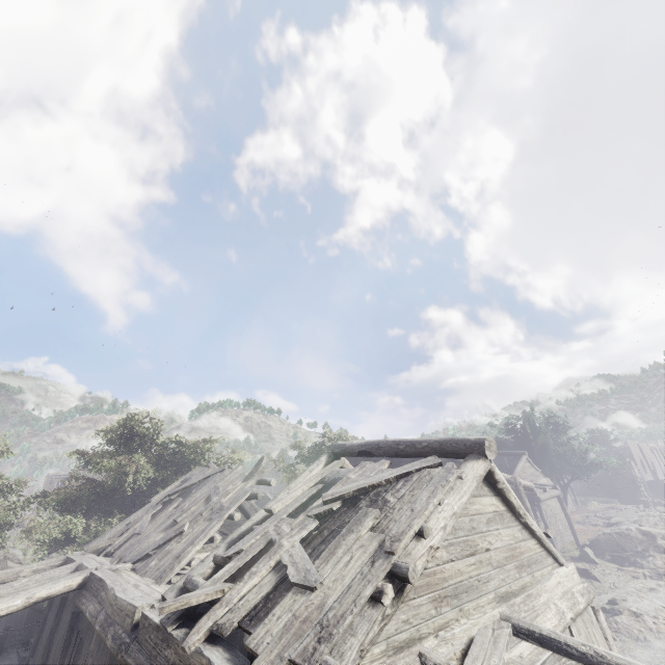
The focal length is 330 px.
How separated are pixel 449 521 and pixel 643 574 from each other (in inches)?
1222

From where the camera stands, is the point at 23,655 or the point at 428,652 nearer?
the point at 428,652

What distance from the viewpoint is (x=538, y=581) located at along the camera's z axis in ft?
23.4

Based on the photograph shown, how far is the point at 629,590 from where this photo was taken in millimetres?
21016

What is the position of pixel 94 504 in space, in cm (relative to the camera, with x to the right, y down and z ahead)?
(-1400, 1009, 1952)

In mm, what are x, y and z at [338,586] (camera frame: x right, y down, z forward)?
(76, 3358, 4395)

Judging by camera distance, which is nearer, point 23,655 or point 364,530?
point 364,530

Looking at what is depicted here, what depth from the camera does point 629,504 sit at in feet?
153

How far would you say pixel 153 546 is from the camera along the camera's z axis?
1010cm

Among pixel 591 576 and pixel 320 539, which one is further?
pixel 591 576

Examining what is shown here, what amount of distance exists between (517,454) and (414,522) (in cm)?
3501

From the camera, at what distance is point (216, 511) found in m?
10.3

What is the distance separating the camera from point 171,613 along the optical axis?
5203 mm

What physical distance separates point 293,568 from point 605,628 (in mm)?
8541

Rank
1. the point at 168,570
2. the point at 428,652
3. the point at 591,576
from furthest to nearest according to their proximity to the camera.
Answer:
the point at 591,576, the point at 168,570, the point at 428,652

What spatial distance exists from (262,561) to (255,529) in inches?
57.5

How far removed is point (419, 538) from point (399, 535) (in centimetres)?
33

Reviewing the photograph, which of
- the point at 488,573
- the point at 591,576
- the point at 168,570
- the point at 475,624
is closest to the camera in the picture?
the point at 475,624

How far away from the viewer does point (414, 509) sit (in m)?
5.44

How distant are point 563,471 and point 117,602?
46.2 m

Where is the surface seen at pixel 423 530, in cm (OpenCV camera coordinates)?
(136, 297, 499)

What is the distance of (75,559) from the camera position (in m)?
11.2

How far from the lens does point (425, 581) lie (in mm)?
4836
